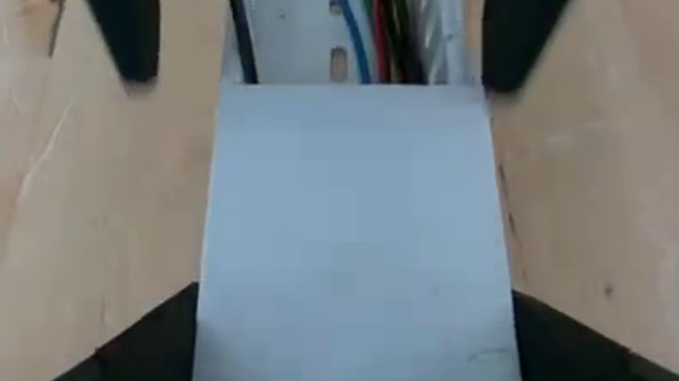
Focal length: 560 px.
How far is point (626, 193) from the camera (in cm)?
15.0
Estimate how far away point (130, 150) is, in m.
0.157
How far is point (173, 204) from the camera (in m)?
0.150
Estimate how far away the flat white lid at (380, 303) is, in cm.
8.5
